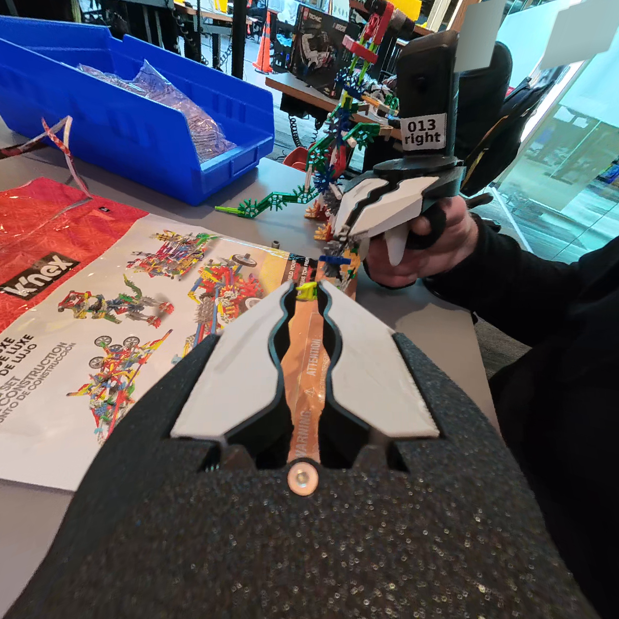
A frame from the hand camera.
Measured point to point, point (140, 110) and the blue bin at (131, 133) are 3.3 cm apart.
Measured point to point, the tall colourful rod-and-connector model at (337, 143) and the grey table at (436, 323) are 22.7 cm apart.
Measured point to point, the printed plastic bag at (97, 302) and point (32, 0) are 265.7 cm apart.
